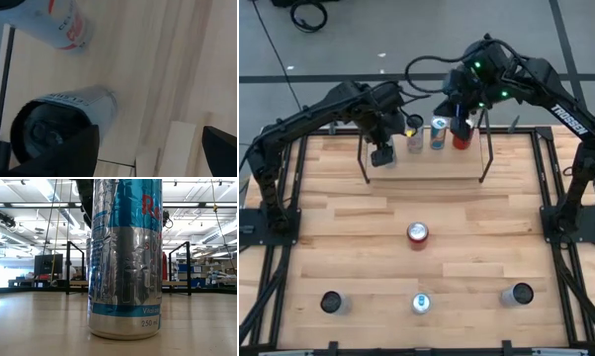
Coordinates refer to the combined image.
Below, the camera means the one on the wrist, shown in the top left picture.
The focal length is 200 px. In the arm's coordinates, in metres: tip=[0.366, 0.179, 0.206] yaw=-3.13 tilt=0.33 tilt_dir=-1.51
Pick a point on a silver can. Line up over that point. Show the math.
Silver can: at (63, 128)
Where the gripper would land: (147, 112)
Gap right in the picture ≈ -0.056 m
Gap up in the picture ≈ 0.003 m
Picture right, in the arm's axes = (cos(yaw), sin(yaw)) = (cos(-3.13), sin(-3.13)) = (-1.000, -0.012)
Picture up, in the arm's axes = (-sin(yaw), cos(yaw)) = (0.012, -1.000)
Move = gap right × picture right + gap up × picture up = -0.056 × (-1.000, -0.012) + 0.003 × (0.012, -1.000) = (0.056, -0.002) m
New position = tip + move = (0.366, 0.179) + (0.056, -0.002) = (0.422, 0.177) m
Length of the move = √(0.056² + (-0.002)²) = 0.056 m
Lined up before moving (within 0.02 m)? 0.056 ≥ 0.02, so no
